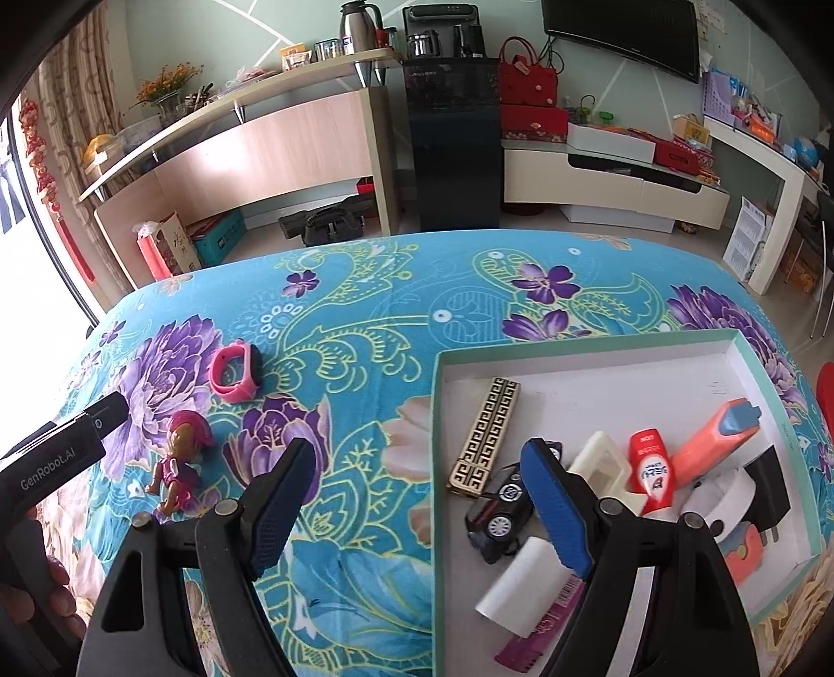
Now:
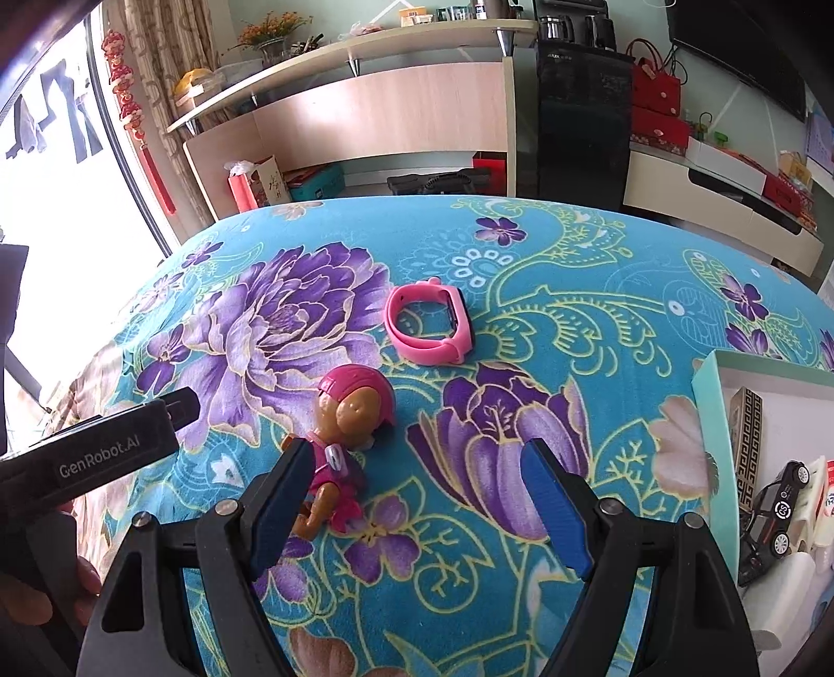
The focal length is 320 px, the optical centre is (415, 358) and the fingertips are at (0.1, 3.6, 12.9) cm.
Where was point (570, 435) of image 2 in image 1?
[317, 439]
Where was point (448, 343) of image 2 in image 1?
[238, 388]
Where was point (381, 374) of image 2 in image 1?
[198, 414]
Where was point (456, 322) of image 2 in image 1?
[244, 372]
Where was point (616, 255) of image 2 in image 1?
[394, 281]
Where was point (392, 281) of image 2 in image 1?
[222, 344]
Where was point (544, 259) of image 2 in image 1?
[326, 302]
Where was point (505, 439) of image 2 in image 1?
[275, 446]
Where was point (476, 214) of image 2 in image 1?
[288, 271]
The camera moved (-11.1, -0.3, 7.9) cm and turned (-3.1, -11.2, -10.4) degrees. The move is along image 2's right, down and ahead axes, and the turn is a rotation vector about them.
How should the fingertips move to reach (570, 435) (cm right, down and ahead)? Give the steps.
Same point in image 1: (317, 439)
Lens distortion: too large to triangulate
Depth ≈ 14.2 cm
Right of the camera ≈ 7.7 cm
Down from the camera ≈ 3.8 cm
From the fingertips = (right, down, depth) − fingertips = (7.7, 3.8, 14.2) − (0.1, 3.6, 12.9) = (7.6, 0.2, 1.3) cm
If I closed now, would that point be between the fingertips? no
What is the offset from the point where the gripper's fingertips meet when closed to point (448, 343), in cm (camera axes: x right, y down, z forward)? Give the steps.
Same point in image 1: (238, 388)
Lens distortion: too large to triangulate
Depth ≈ 16.6 cm
Right of the camera = (x − centre x) × depth / focal length = (448 − 415) × 16.6 / 320 = 1.7 cm
Down from the camera = (y − centre y) × depth / focal length = (343 − 358) × 16.6 / 320 = -0.8 cm
From the fingertips = (right, down, depth) − fingertips = (1.7, -0.8, 16.6) − (0.1, 3.6, 12.9) = (1.6, -4.4, 3.7) cm
If I closed now, would that point be between the fingertips? no
